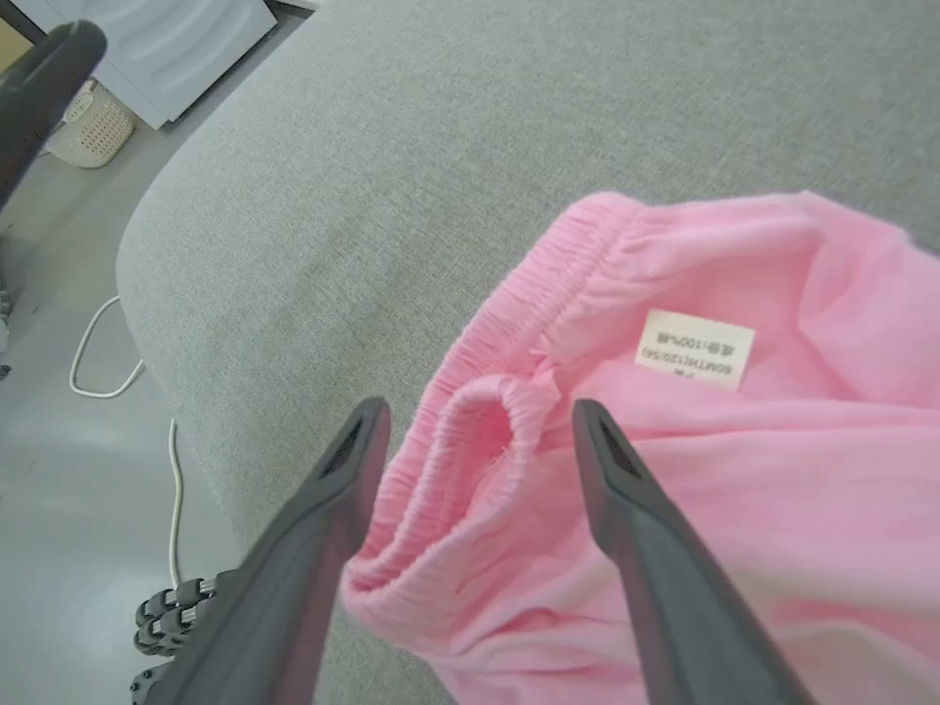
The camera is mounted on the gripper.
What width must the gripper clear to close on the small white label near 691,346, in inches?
The small white label near 691,346: about 0.6 inches.
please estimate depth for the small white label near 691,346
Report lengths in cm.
Roughly 12.3 centimetres.
